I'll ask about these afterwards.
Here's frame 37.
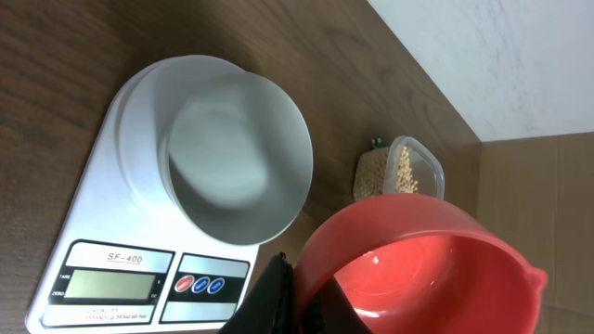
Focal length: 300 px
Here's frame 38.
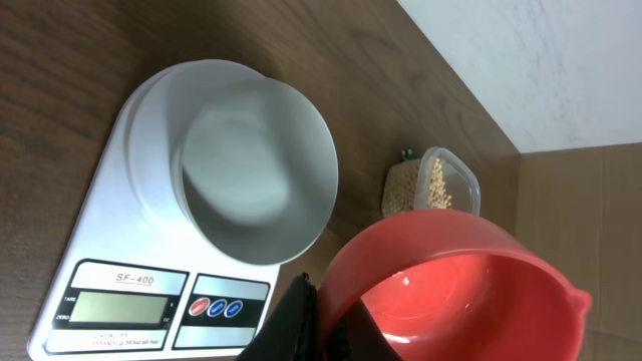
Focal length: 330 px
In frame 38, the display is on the left.
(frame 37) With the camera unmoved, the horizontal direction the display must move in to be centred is right.
